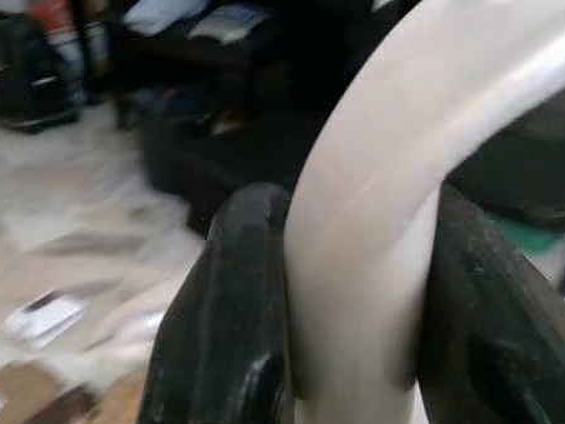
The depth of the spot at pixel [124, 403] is ninety-one centimetres.
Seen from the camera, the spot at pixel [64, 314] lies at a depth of one hundred seven centimetres.
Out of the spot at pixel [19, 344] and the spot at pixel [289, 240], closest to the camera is the spot at pixel [289, 240].
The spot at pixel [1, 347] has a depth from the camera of one hundred three centimetres.
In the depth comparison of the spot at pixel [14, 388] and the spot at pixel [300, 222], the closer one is the spot at pixel [300, 222].
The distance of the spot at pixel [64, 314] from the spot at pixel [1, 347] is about thirteen centimetres.
